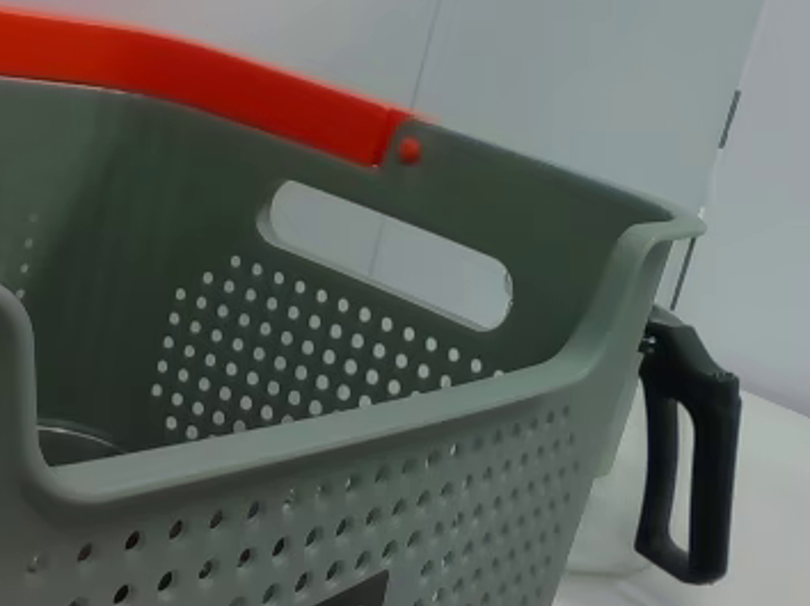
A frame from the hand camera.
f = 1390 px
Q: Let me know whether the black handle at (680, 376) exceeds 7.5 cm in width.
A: no
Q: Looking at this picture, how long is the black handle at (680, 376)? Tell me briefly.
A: Roughly 10.9 cm.
